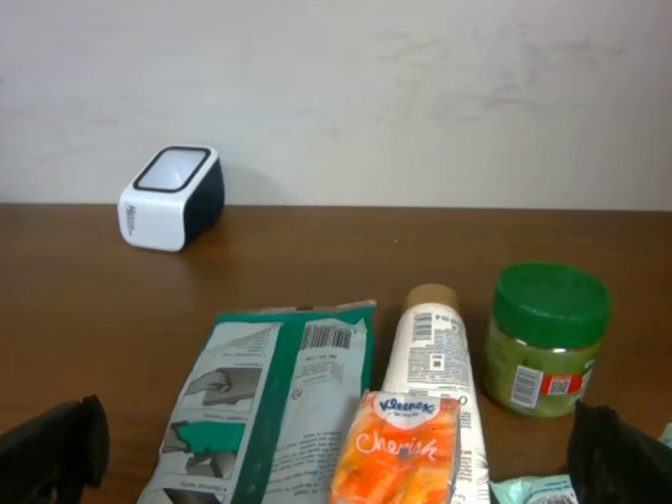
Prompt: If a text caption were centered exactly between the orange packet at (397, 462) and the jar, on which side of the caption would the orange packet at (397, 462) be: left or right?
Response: Left

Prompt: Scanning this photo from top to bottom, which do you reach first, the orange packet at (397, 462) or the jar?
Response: The jar

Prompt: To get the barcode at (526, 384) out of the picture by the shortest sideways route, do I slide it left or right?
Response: Right

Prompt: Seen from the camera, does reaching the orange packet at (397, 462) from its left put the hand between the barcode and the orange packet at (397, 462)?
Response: No

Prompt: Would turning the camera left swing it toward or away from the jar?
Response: Away from

